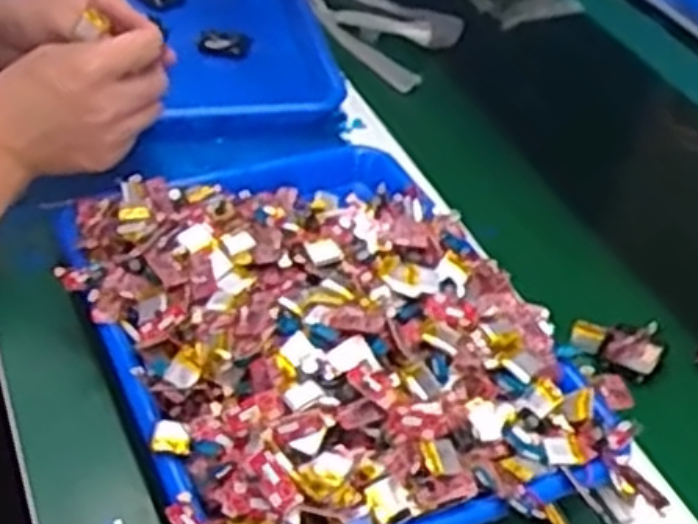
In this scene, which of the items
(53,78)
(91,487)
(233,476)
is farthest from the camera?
(53,78)

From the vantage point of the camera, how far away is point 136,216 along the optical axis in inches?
25.11

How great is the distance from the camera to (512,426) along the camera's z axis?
553mm

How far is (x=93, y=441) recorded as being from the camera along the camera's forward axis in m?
0.565

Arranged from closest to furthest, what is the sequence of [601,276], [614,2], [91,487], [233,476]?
[233,476] < [91,487] < [601,276] < [614,2]

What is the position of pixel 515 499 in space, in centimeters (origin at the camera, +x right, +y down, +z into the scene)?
(8.2, 11.7, 49.6)

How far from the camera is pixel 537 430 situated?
556 mm

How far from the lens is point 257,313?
0.551m

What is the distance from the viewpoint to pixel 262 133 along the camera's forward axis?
804 millimetres

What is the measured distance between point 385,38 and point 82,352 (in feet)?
1.535

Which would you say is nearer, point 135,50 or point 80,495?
point 80,495

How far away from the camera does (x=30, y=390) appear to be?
609 mm

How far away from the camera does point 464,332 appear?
1.867 ft

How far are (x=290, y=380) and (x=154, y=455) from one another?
0.079 metres

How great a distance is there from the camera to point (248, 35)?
0.936 meters

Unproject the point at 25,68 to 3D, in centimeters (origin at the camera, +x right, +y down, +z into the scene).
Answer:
(-20.0, -12.0, 63.3)

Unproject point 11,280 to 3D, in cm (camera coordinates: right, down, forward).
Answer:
(-21.7, 1.2, 65.1)

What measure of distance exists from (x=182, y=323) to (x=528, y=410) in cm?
19.7

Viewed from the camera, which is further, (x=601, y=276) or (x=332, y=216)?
(x=601, y=276)

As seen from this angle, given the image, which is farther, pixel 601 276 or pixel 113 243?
pixel 601 276

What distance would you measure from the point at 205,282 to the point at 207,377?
0.063 meters

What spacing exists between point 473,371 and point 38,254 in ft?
0.971

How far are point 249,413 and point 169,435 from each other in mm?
44
